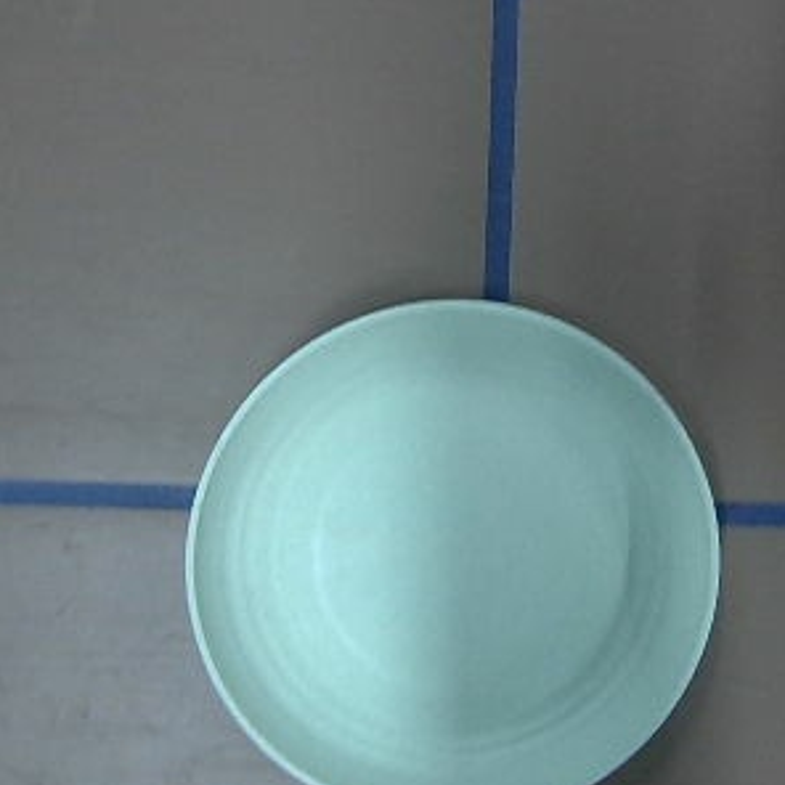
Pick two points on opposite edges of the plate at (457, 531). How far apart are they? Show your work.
Physical size: about 20.1 cm
Opposite edges: (186, 562), (717, 562)
Size in pixels = 717 - 186 = 531 px
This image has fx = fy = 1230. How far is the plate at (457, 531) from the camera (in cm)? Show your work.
Distance = focal length * physical size / size in pixels = 1230 * 20.1 / 531 = 46.6 cm
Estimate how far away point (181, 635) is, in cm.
48.1
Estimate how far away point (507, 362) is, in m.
0.48
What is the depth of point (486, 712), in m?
0.49
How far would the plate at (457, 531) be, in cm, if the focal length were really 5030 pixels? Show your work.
Distance = focal length * physical size / size in pixels = 5030 * 20.1 / 531 = 190.4 cm
